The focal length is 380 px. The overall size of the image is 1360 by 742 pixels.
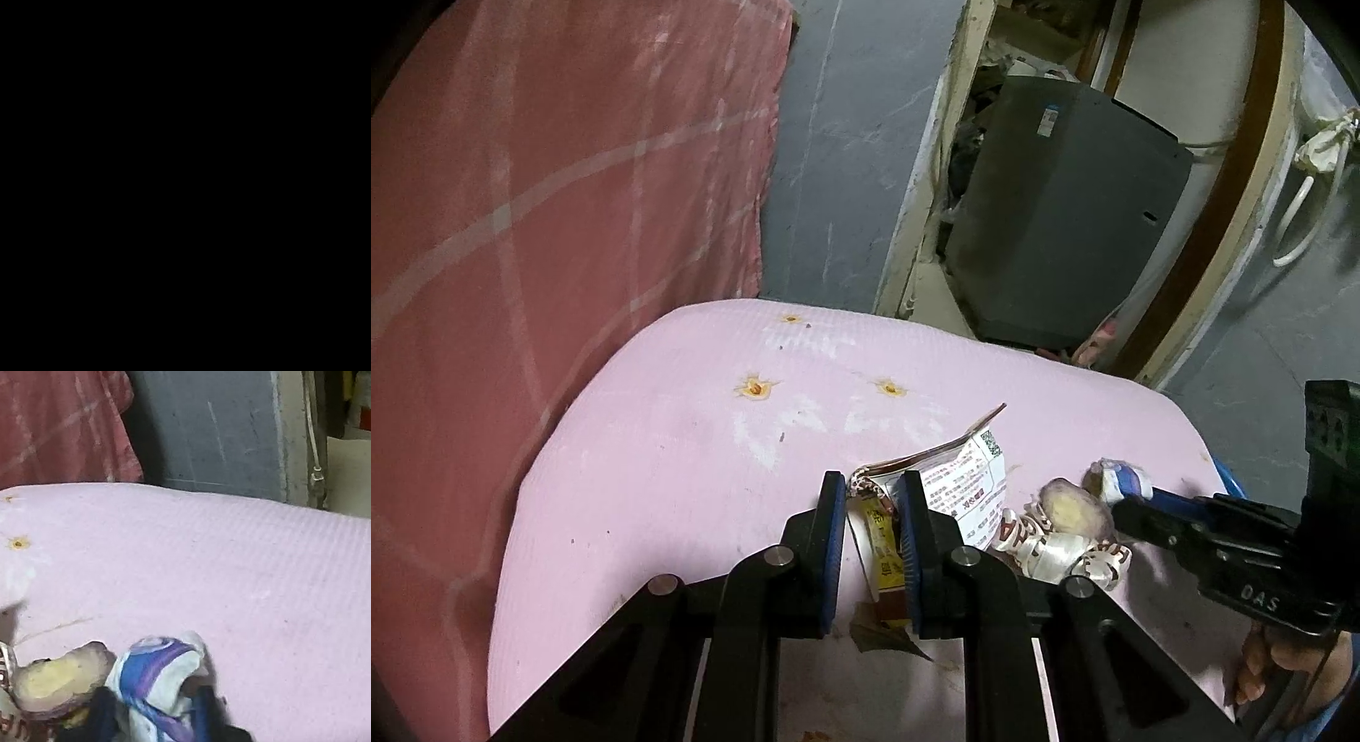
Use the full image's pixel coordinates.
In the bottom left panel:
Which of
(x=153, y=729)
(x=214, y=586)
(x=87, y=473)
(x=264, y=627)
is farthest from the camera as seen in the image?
(x=87, y=473)

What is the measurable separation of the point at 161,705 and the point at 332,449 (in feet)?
4.233

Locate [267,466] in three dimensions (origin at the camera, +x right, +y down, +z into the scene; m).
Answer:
(0.136, -0.149, 0.600)

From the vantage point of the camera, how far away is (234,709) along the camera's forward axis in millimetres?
120

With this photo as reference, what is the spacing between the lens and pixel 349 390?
121.8cm

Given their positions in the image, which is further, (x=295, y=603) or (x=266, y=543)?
(x=266, y=543)

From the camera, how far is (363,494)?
39.36 inches

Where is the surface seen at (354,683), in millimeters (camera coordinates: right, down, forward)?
(59, 41, 114)

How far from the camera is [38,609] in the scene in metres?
0.179

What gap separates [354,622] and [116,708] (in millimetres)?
93

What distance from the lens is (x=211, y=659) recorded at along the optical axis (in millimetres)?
138

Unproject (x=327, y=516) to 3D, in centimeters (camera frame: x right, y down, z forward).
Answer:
(7.8, -2.4, 19.5)

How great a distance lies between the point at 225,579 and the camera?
0.549 ft

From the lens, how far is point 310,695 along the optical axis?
0.116 m

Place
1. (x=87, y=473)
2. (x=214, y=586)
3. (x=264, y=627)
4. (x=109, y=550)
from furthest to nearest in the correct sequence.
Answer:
(x=87, y=473) > (x=109, y=550) > (x=214, y=586) > (x=264, y=627)

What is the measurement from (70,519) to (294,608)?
147 mm

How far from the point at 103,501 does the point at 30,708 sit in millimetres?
148

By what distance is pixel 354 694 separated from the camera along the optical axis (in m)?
0.111

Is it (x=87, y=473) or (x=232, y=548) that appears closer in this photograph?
(x=232, y=548)

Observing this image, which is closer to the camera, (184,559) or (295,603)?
(295,603)

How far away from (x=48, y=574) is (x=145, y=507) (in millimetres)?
69

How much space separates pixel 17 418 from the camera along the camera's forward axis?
0.362 meters

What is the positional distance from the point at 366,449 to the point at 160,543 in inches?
48.46
